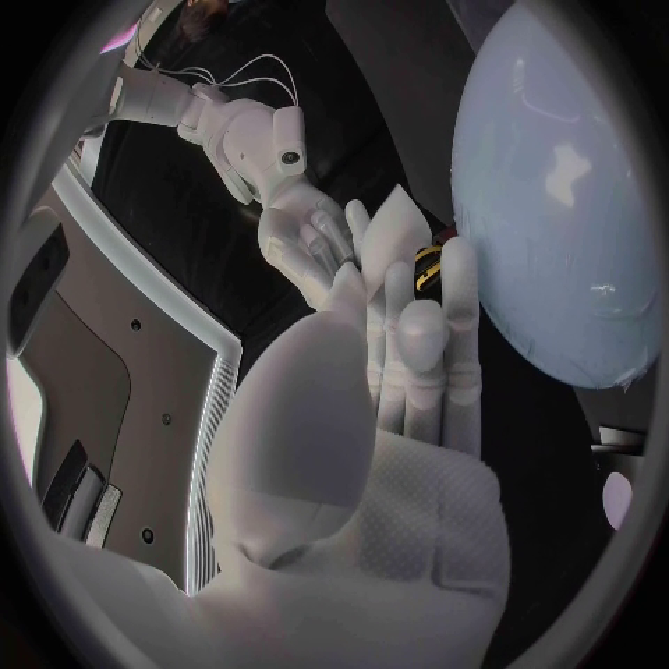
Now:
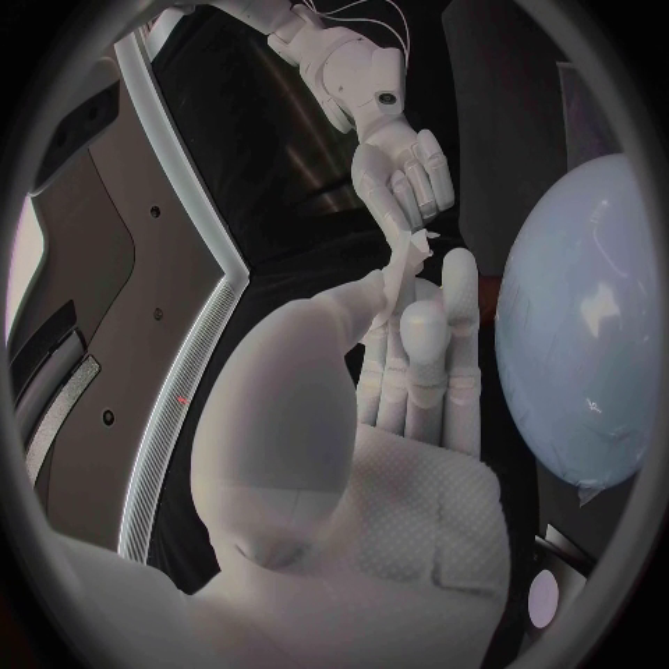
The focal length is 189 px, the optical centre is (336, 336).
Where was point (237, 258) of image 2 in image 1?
[224, 332]
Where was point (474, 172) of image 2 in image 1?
[405, 136]
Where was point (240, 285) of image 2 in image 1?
[235, 356]
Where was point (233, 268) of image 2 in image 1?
[223, 343]
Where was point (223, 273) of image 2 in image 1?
[216, 353]
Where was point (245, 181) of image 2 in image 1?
[209, 259]
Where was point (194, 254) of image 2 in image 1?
[184, 347]
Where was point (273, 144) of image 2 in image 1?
[223, 212]
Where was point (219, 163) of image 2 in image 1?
[181, 254]
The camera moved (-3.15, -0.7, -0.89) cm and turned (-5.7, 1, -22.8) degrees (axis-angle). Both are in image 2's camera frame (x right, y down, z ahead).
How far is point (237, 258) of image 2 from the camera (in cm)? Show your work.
Same point in image 1: (224, 332)
Lens distortion: too large to triangulate
Depth ≈ 146.8 cm
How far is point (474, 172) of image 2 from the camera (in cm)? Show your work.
Same point in image 1: (405, 136)
Lens distortion: too large to triangulate
Depth ≈ 35.6 cm
